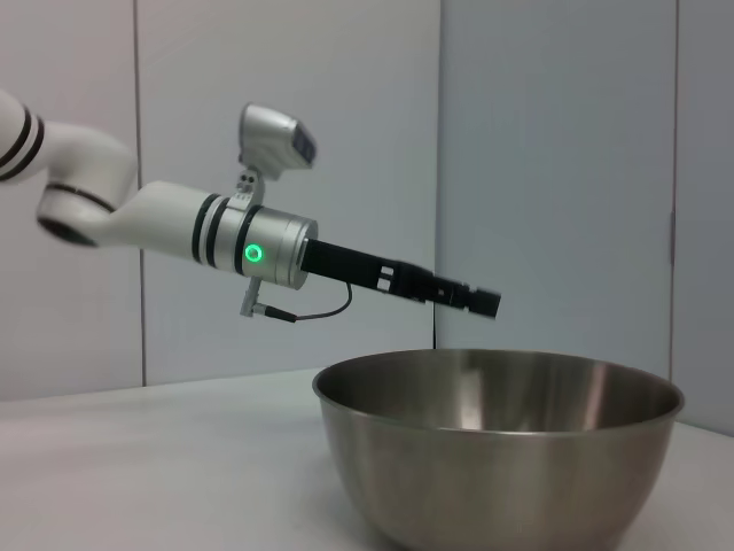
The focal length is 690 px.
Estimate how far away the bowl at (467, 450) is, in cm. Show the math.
True span: about 17.7 cm
Edges: (332, 450), (665, 450)
Span in the image = 665 - 332 = 333 px
Depth = focal length * true span / span in the image = 690 * 17.7 / 333 = 36.7 cm
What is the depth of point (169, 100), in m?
0.806
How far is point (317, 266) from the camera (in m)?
0.536
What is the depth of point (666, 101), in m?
0.684
